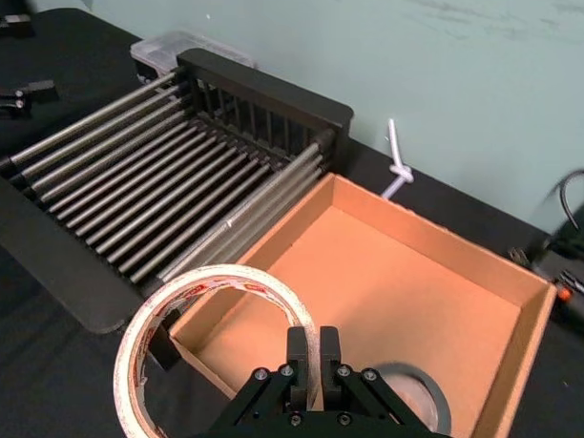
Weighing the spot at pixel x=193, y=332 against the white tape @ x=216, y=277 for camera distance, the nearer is the white tape @ x=216, y=277.
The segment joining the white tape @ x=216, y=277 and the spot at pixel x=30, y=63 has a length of 60.8 cm.
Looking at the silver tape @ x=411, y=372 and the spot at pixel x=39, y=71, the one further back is the spot at pixel x=39, y=71.
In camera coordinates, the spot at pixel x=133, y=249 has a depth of 33.8 cm.
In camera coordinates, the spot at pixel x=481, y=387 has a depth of 26.0 cm.
